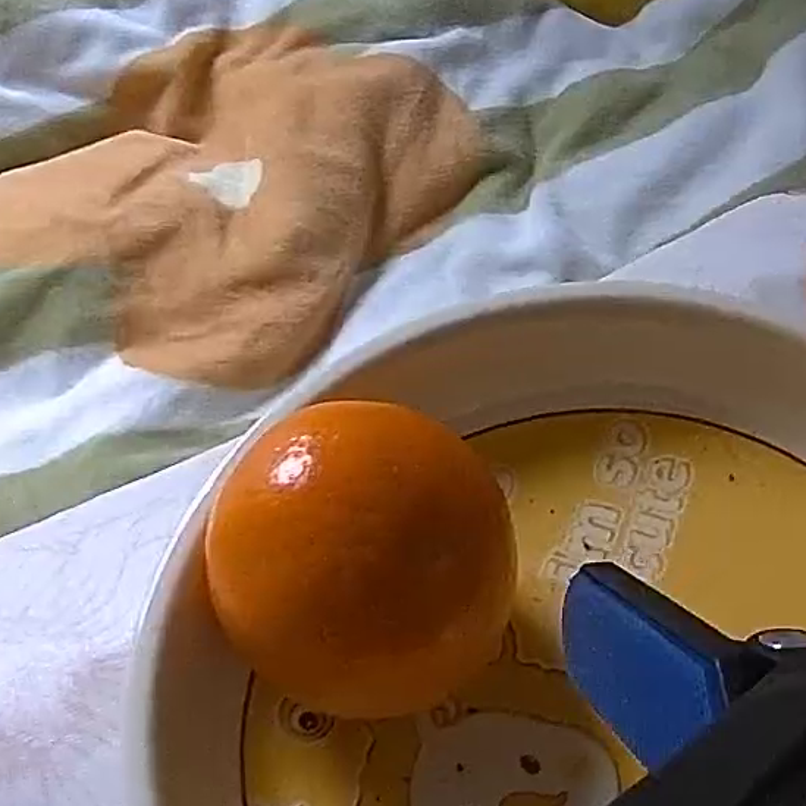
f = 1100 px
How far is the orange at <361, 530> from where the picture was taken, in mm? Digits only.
193

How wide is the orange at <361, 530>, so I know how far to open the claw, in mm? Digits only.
60

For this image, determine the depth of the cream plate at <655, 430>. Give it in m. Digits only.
0.253

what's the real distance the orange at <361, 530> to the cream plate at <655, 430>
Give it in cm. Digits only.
10.1

